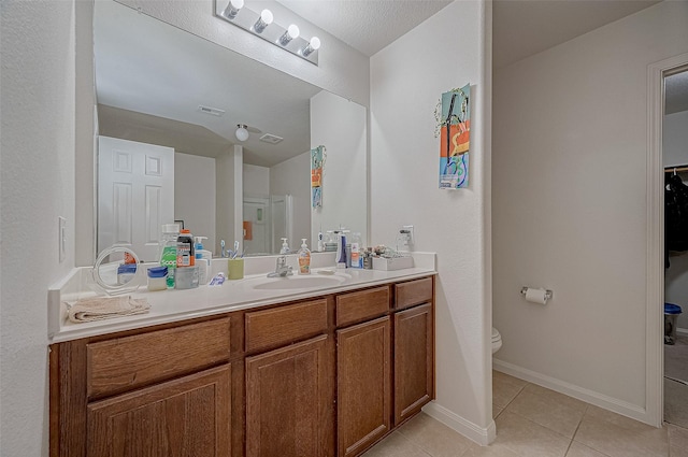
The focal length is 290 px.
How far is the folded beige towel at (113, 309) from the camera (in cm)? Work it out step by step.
Opposite edges: (66, 313), (147, 301)
Real span ≈ 23.5 cm
Span in pixels = √((147 - 66)² + (313 - 301)²) = 82 px
Depth = focal length × real span / span in pixels = 290 × 23.5 / 82 = 83.1 cm
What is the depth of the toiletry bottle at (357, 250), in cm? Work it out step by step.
Opposite edges: (356, 232), (356, 267)
Real span ≈ 23.5 cm
Span in pixels = 267 - 232 = 35 px
Depth = focal length × real span / span in pixels = 290 × 23.5 / 35 = 194.7 cm
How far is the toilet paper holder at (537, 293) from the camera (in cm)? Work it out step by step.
Opposite edges: (520, 292), (552, 296)
Real span ≈ 24.4 cm
Span in pixels = √((552 - 520)² + (296 - 292)²) = 32 px
Depth = focal length × real span / span in pixels = 290 × 24.4 / 32 = 221.1 cm
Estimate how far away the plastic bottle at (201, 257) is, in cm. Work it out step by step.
Opposite edges: (198, 236), (204, 284)
Real span ≈ 22.7 cm
Span in pixels = √((204 - 198)² + (284 - 236)²) = 48 px
Depth = focal length × real span / span in pixels = 290 × 22.7 / 48 = 137.1 cm
